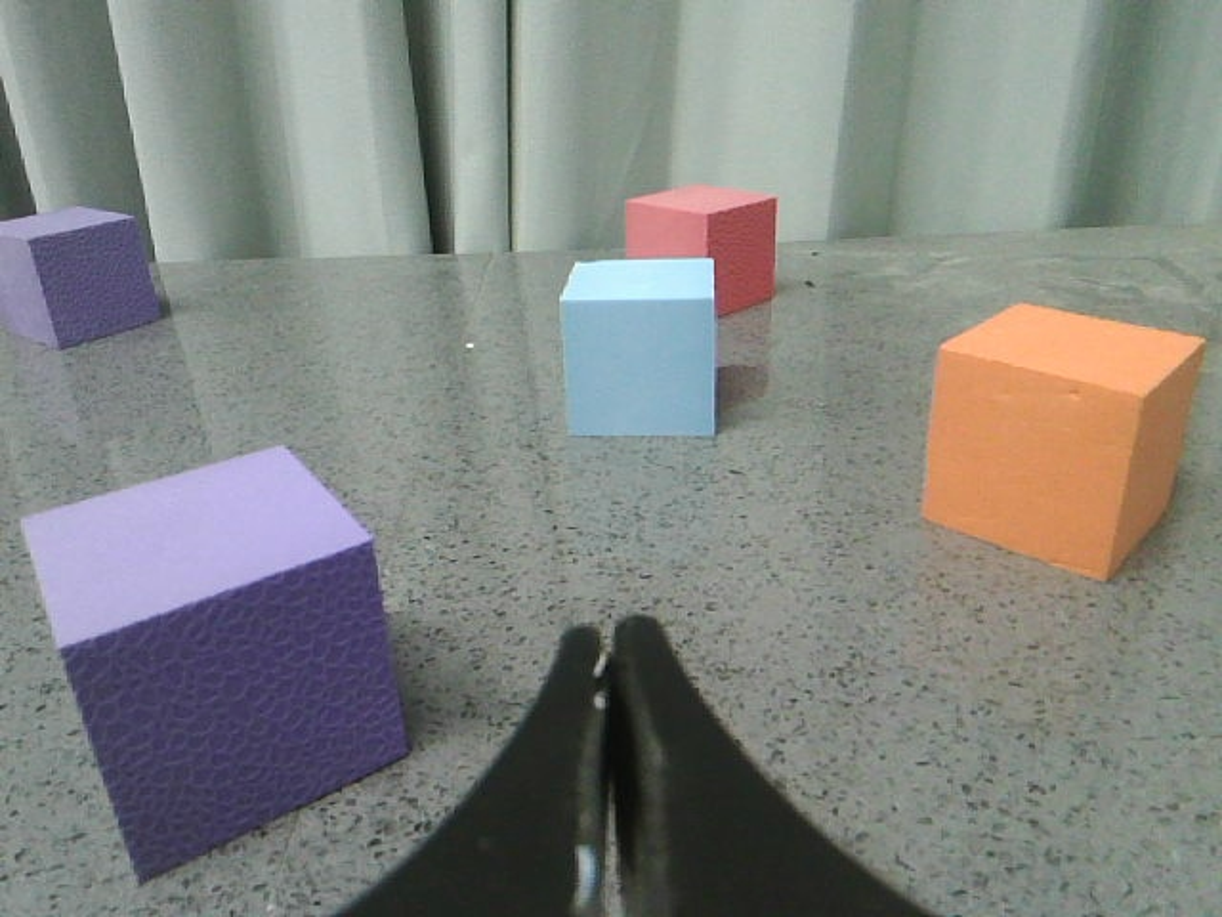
> Any idea how wide the blue block is? [inches] Leave out the unit.
2.4
> 1.3 inches: is the orange cube seen at (1058, 419) wider than that?
yes
> Could you estimate how far the purple textured cube seen at (214, 593) is from the camera? [inches] Leave out the unit.
7.3
> From where the camera stands, is the blue block or the orange cube seen at (1058, 419) closer?
orange cube
